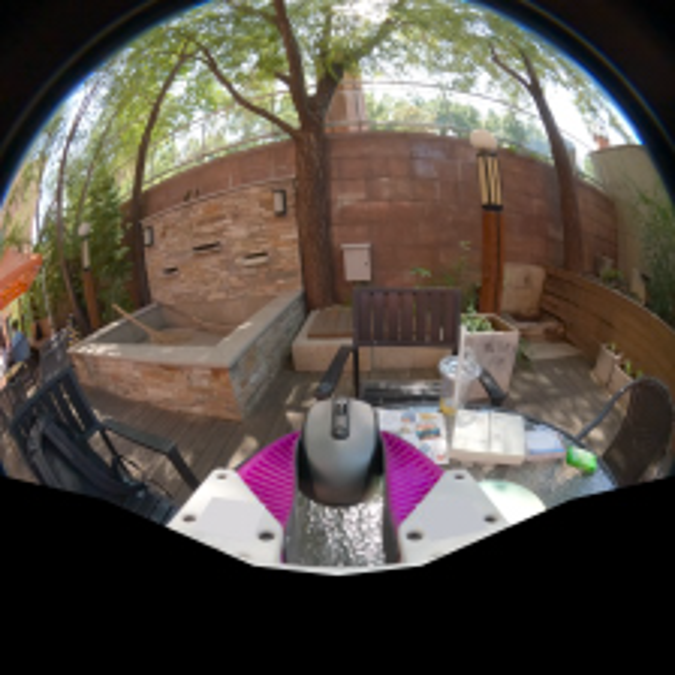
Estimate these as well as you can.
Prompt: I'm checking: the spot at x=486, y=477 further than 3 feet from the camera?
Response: no

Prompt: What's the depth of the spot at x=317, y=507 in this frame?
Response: 1.1 feet

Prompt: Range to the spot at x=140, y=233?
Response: 10.1 feet

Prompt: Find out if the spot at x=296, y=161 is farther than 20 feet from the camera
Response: no

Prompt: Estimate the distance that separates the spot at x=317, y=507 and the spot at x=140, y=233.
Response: 15.2 feet

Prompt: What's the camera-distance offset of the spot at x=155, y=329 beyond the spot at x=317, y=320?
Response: 2.5 feet

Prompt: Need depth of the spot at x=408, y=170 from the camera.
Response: 8.8 feet

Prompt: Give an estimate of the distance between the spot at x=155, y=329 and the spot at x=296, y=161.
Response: 10.5 feet

